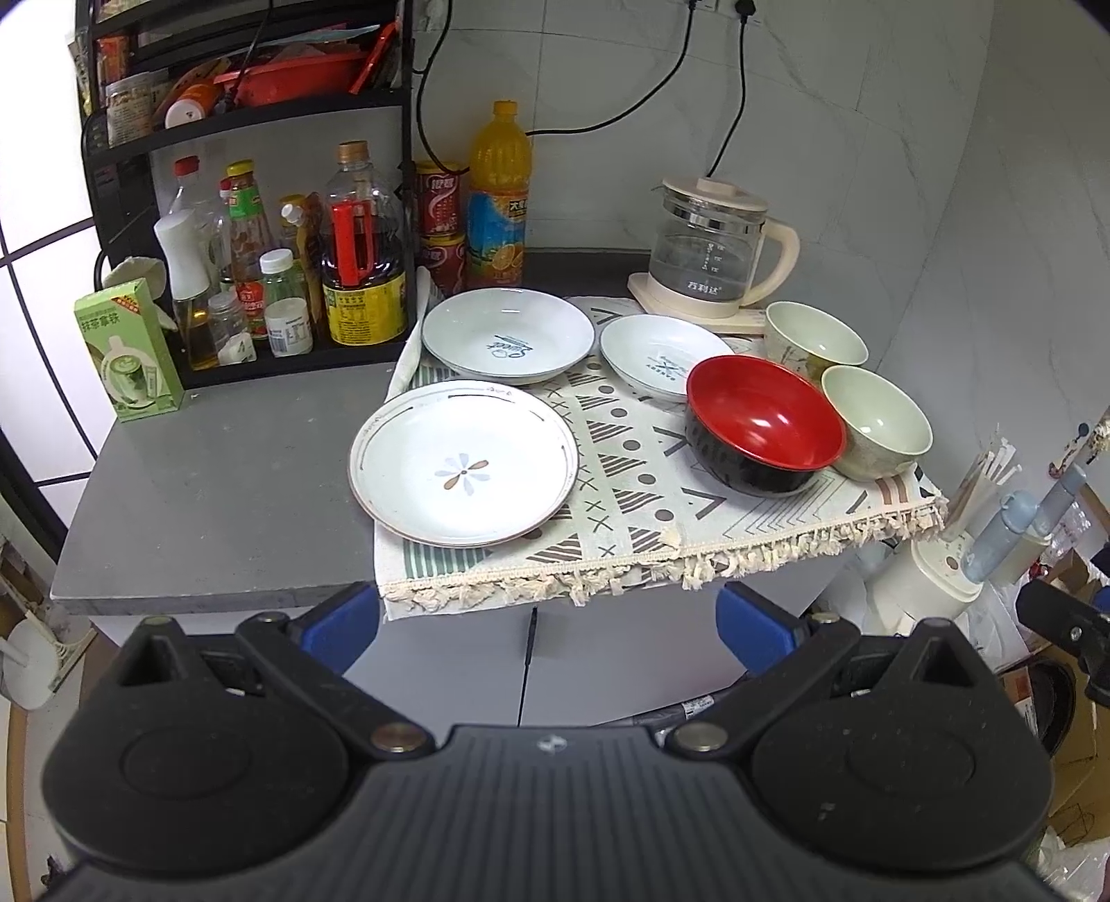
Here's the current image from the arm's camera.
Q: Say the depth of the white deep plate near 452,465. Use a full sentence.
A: The range from the camera to the white deep plate near 452,465 is 46 centimetres.
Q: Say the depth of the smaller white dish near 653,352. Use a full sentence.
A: The range from the camera to the smaller white dish near 653,352 is 63 centimetres.
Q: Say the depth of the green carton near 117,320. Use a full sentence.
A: The range from the camera to the green carton near 117,320 is 39 centimetres.
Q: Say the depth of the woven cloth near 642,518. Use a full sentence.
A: The range from the camera to the woven cloth near 642,518 is 44 centimetres.
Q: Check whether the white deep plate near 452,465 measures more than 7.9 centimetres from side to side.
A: Yes
